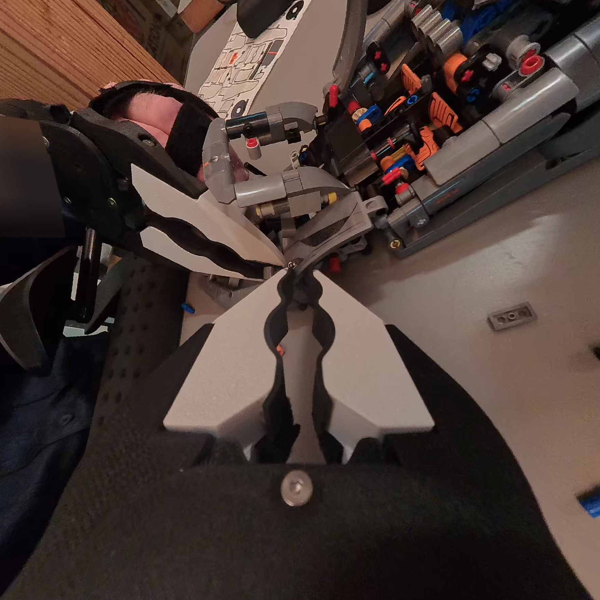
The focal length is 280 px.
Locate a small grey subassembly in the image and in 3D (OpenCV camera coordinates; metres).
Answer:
(277, 189), at (-0.011, -0.053, 0.132)

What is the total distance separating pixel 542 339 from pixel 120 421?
15.5 centimetres

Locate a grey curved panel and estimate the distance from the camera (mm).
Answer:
(331,233), 138 mm

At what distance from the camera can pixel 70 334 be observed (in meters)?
0.577

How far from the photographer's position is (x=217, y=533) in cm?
4.4

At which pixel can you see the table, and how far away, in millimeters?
[502,386], 121 millimeters

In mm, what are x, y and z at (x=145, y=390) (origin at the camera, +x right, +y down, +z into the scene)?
(-40, 23, 71)

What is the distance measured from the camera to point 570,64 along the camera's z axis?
91 mm

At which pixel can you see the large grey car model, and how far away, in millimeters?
[487, 118], 105 millimeters

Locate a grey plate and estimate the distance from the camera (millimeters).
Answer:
(511, 316), 123 millimeters

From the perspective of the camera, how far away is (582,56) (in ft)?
0.293

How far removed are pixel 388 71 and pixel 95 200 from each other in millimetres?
188

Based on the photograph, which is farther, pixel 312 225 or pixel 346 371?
pixel 312 225

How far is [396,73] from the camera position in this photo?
0.468 feet

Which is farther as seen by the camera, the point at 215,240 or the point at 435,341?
the point at 215,240

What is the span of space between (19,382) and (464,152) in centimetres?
43.2

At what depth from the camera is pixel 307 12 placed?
288mm

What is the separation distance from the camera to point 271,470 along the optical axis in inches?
2.06

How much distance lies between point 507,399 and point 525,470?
27 mm

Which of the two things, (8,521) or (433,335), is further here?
(8,521)

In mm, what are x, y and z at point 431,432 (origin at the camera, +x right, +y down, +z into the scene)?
(30, 30, 63)

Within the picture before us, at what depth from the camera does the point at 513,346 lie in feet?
0.401
